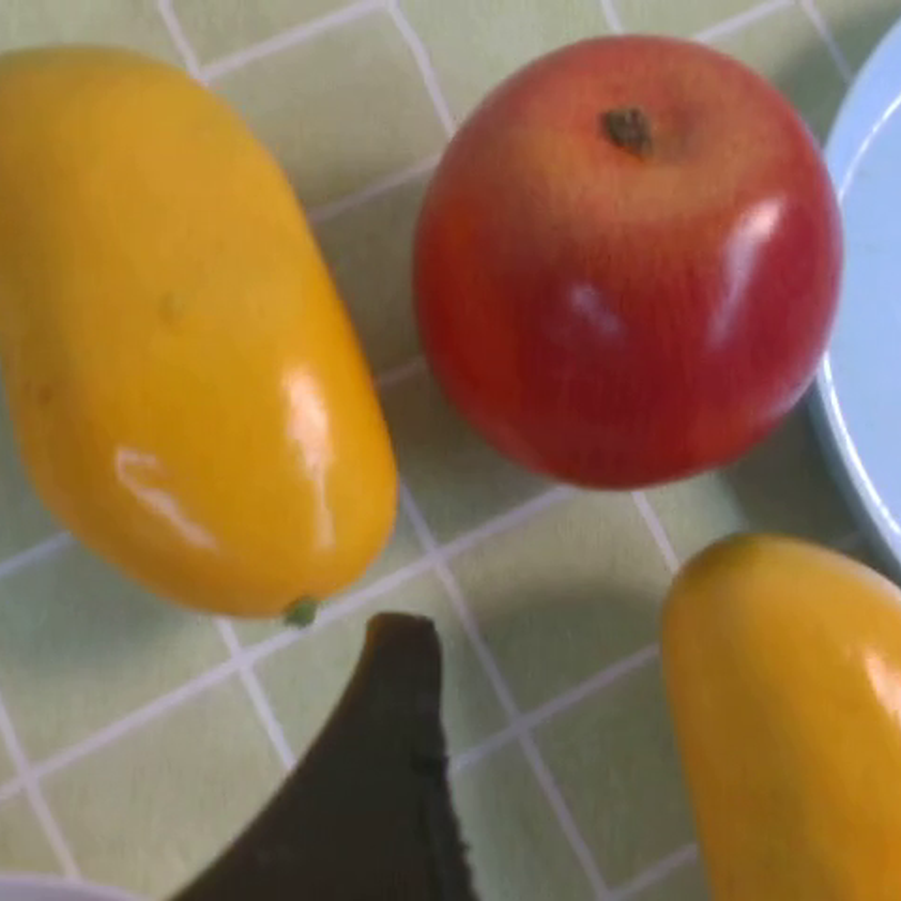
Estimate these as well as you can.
If a tracker's offset is estimated x minus true x (rightward positive), and it put the estimate on the apple near (626, 267) when the truth was the mango near (198, 417), is the offset negative or positive? -> Positive
If the apple near (626, 267) is pushed straight away from the mango near (198, 417), which way does the apple near (626, 267) slide in the image, right or left? -> Right
To move the blue plate near (894, 370) toward the frame edge it is already nearest, should the wrist yaw left or right? -> Left
